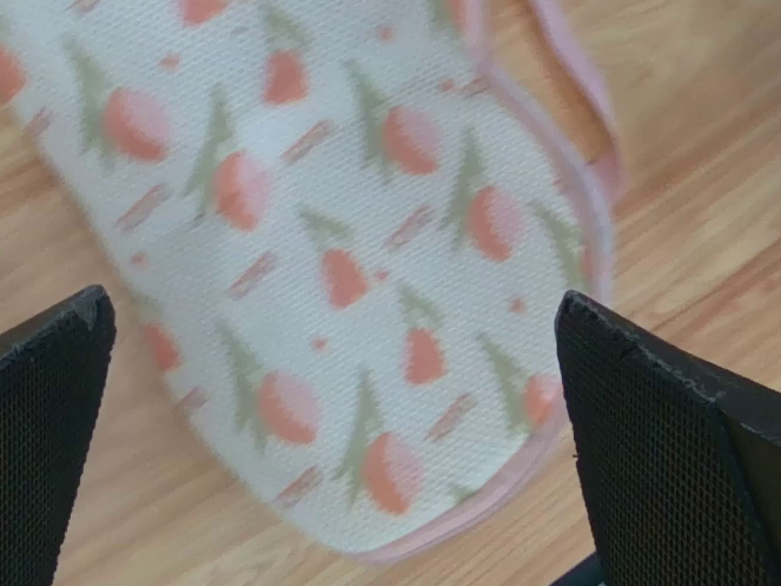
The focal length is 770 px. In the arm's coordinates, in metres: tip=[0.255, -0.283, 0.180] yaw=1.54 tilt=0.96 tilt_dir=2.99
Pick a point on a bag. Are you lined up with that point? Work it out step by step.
Bag: at (279, 137)
Where the gripper would land if lowered straight down: (272, 294)
Offset right in the image ≈ 0.002 m
Offset up in the image ≈ 0.060 m
Image right, in the arm's axes = (cos(yaw), sin(yaw)) = (cos(1.54), sin(1.54)) = (0.031, 1.000)
Image up, in the arm's axes = (-sin(yaw), cos(yaw)) = (-1.000, 0.031)
Move = offset right × image right + offset up × image up = 0.002 × (0.031, 1.000) + 0.060 × (-1.000, 0.031) = (-0.060, 0.004) m
New position = tip + move = (0.255, -0.283) + (-0.060, 0.004) = (0.195, -0.279) m
Distance to move = √((-0.060)² + 0.004²) = 0.060 m
Lined up (within 0.02 m)? 0.060 ≥ 0.02, so no
